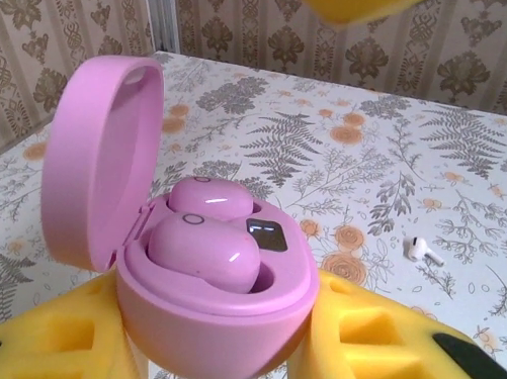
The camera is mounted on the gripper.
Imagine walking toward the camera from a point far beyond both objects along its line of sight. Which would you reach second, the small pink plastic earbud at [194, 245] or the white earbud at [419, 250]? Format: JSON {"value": "the small pink plastic earbud"}
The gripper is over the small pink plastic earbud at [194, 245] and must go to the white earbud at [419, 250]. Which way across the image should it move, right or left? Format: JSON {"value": "right"}
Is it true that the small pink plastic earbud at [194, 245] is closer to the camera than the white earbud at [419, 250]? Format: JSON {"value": "yes"}
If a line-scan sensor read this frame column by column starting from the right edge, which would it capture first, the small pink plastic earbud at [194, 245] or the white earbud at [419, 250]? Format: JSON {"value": "the white earbud"}
